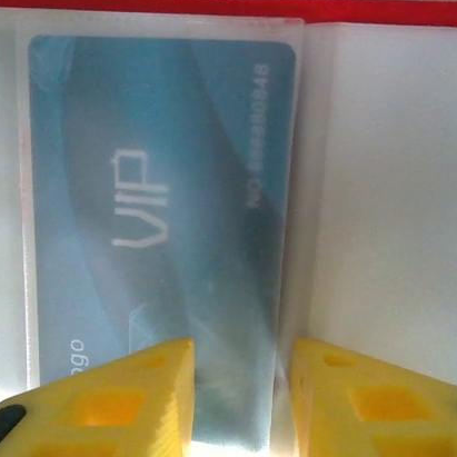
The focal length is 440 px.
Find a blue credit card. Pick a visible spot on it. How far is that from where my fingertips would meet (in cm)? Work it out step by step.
Where the fingertips would meet: at (247, 360), depth ≈ 9.3 cm
Blue credit card: at (161, 135), depth ≈ 9.0 cm
Ahead = object depth - fingertip depth = 9.0 - 9.3 = -0.3 cm
Right of the fingertips ≈ -1.8 cm
Down from the fingertips ≈ -4.8 cm
Distance = √(ahead² + right² + down²) = √((-0.3)² + (-1.8)² + (-4.8)²) = 5.1 cm
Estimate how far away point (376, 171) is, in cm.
8.4
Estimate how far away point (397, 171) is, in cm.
8.3
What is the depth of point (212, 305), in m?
0.09
